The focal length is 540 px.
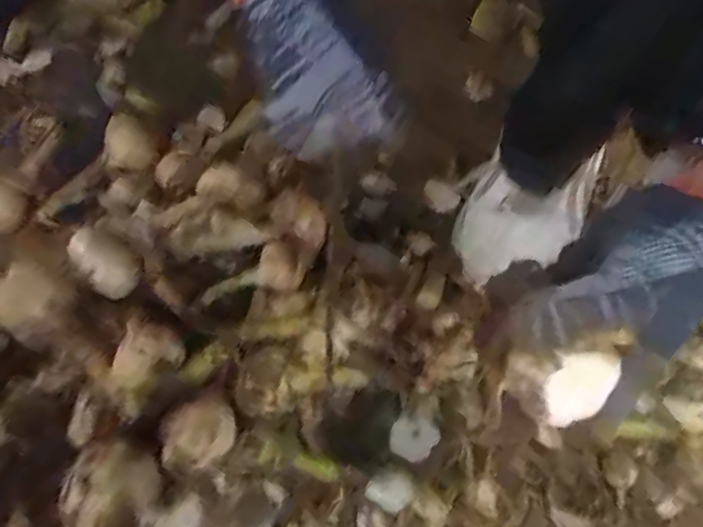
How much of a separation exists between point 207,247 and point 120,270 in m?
0.066

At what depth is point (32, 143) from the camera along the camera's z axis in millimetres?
498

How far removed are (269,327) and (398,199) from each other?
0.177 metres

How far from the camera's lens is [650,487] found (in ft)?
1.417

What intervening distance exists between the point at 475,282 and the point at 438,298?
0.038m

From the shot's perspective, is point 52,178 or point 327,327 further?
point 52,178

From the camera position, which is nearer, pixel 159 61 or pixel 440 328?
pixel 440 328

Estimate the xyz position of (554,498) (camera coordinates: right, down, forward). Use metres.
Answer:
(0.156, 0.181, 0.427)

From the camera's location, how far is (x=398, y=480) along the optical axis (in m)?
0.420

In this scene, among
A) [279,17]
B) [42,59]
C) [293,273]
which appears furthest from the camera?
[42,59]

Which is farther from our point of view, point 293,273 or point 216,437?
point 293,273

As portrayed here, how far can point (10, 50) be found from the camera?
0.525m

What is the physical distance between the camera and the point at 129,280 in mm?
392

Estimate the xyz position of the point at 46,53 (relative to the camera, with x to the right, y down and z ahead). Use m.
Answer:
(-0.316, -0.217, 0.541)

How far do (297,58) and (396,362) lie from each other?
256 millimetres

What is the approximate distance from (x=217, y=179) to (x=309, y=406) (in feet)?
0.651

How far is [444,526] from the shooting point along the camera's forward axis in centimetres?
40.8

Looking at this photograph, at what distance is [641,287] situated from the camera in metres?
0.229

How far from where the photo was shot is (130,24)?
562mm

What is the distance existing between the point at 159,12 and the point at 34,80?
148 millimetres

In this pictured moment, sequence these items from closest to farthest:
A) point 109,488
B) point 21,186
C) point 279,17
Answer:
point 279,17
point 109,488
point 21,186

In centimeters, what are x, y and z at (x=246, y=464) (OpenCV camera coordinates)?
(-7.7, 14.6, 38.9)

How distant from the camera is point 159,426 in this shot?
37.6 centimetres
